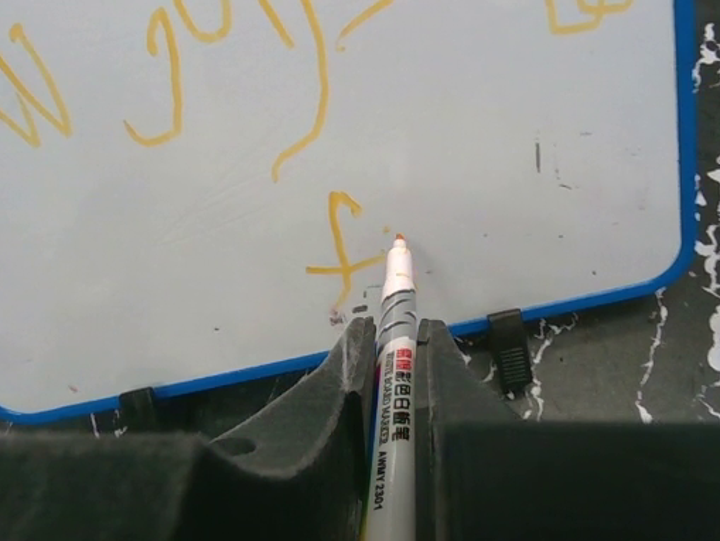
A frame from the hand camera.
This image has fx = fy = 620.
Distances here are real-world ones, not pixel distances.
1. Report the point-to-point distance between the spot at <477, 368> and the spot at <280, 242>. Round it.
10 centimeters
2. Guess how far the spot at <477, 368> is from the lens. Round it.
26 centimeters
3. What depth does the camera see the spot at <144, 58> at? Round it.
19 centimeters
4. Report the depth value at the spot at <576, 152>. Round it.
20 centimeters
5. The spot at <640, 235> and the spot at <543, 218>: distance? Round it.
4 centimeters
6. How far into the scene is the spot at <543, 218>, counting from the camera? Round it.
21 centimeters
7. The spot at <631, 223> is how far from the spot at <576, 152>? Round it.
4 centimeters
